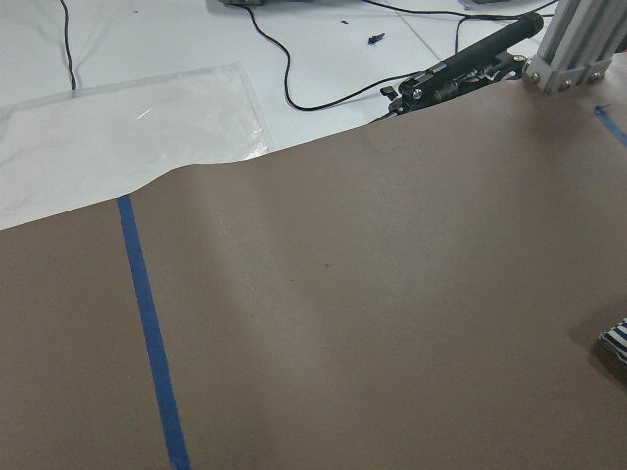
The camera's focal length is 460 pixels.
Is point <230, 361> in excess of 140 mm from the lens?
A: Yes
B: No
A
Tell me the distance between the camera and point <494, 454>.
A: 151 mm
B: 246 mm
C: 93 mm
D: 57 mm
B
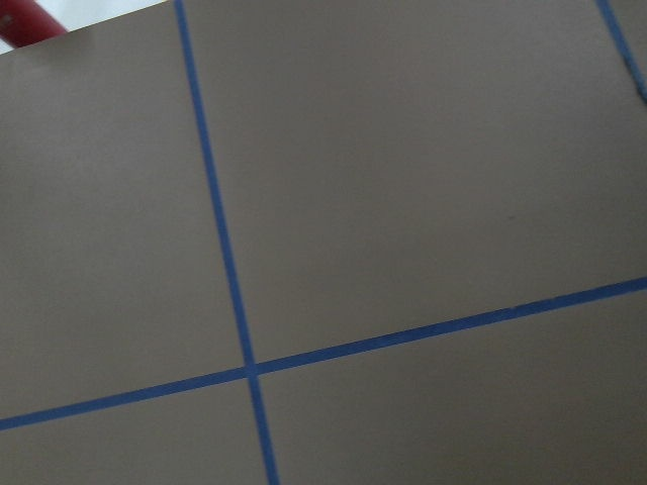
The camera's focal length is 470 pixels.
Is point <364, 198> in excess of 630 mm from the lens?
A: No
B: Yes
A
Tell me the distance between the camera and point <560, 365>.
A: 382 mm
B: 615 mm
A
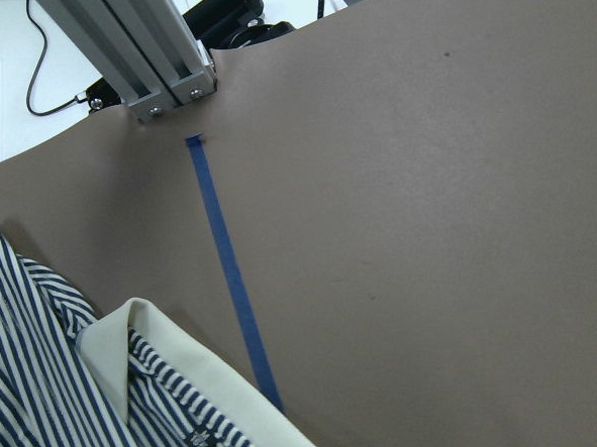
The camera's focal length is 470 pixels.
Is point <161, 190> in excess of 680 mm from the lens?
A: No
B: Yes
A
Tell me the distance between the camera and point <489, 57>.
A: 532 mm
B: 312 mm
C: 183 mm
D: 906 mm
B
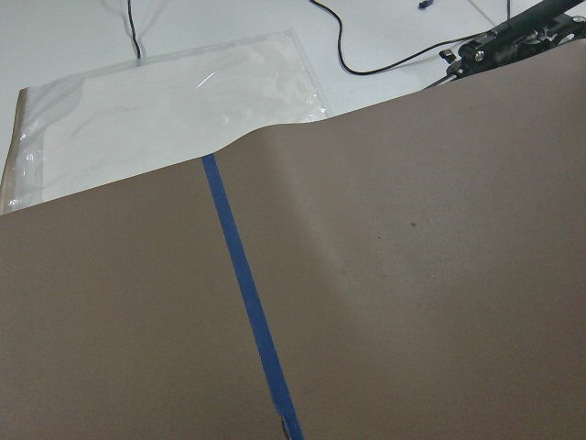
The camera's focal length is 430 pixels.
Is point <357, 383> in excess of 500 mm from the lens?
A: No
B: Yes
A
Tell me the distance between the camera and point <258, 214>.
A: 307 mm
B: 215 mm
A
